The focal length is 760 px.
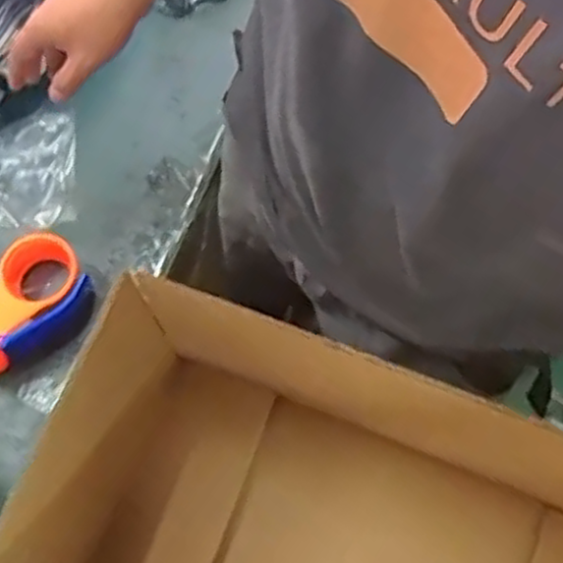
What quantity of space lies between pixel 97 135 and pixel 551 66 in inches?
29.13

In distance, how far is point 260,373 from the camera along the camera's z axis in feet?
2.952

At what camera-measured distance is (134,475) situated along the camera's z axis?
878mm

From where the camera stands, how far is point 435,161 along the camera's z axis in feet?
1.053

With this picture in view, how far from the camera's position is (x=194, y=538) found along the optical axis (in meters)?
0.850

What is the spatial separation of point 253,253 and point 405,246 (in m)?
0.466

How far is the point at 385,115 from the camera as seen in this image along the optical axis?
1.094ft

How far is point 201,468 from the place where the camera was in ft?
2.861

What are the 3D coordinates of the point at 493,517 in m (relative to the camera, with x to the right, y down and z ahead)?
(0.225, 0.247, 0.875)

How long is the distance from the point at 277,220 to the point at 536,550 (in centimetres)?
47.4

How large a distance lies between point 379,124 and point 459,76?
0.213ft

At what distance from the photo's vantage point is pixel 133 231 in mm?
876

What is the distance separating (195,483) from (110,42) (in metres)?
0.488

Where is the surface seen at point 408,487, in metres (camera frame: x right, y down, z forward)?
(0.137, 0.222, 0.891)

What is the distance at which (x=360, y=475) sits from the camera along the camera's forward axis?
892 mm

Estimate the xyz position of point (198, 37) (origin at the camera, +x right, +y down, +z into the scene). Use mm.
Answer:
(-109, -321, 968)

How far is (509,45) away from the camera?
24.9cm
